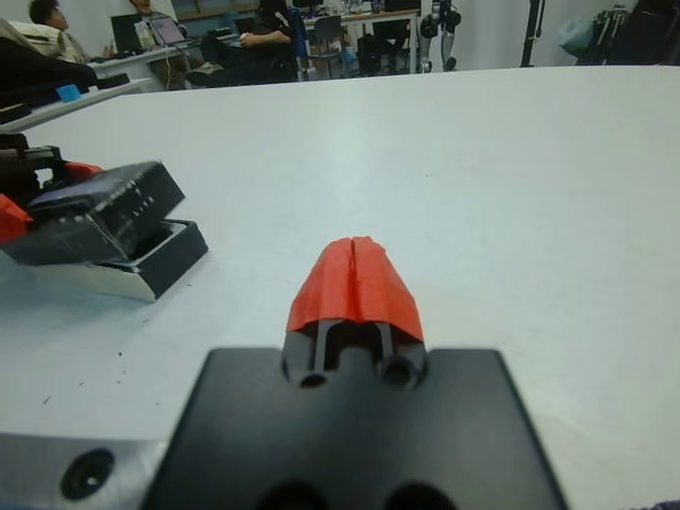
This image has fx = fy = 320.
What depth would a depth sensor at the camera report for point 273,304, in metres? Round it.

0.16 m

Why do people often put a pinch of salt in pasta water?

It seasons the pasta as it cooks.

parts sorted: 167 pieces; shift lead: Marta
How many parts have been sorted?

167 pieces

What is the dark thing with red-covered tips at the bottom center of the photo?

A robot gripper

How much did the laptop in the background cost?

The photo can't show what the laptop cost.

How far does the camera sit from the spot at 149,266, in metres? Round it.

0.16 m

Distance between point 395,106 and the spot at 149,266 please
(Unit: metres) Round it.

0.39 m

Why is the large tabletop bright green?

The tabletop is actually white, not green.

